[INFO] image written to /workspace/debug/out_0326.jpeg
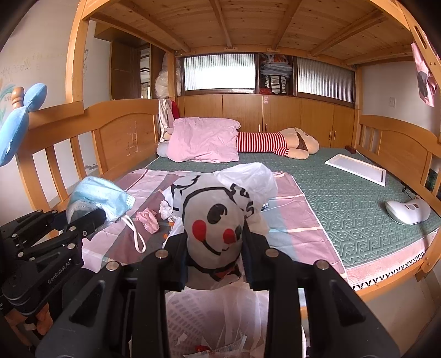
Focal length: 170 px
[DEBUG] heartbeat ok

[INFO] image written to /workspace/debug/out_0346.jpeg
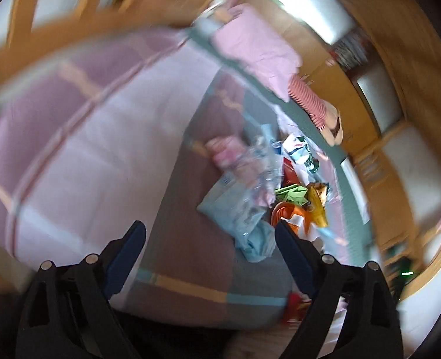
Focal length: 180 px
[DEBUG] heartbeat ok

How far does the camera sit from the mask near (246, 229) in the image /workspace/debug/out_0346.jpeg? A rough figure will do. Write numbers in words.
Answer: twenty-four centimetres
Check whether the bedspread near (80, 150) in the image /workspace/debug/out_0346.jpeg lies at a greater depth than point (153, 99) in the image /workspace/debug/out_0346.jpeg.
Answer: no
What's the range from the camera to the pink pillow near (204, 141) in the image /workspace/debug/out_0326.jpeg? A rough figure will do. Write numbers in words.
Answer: one hundred fifteen centimetres
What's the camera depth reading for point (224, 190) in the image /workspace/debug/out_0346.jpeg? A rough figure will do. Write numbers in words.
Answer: twenty-four centimetres
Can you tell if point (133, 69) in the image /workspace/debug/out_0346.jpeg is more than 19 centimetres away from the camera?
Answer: yes
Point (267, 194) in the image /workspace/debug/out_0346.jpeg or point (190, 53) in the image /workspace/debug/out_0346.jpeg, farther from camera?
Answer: point (190, 53) in the image /workspace/debug/out_0346.jpeg
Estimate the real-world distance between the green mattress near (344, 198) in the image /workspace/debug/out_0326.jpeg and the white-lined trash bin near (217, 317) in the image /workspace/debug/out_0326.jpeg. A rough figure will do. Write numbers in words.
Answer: seventy-three centimetres
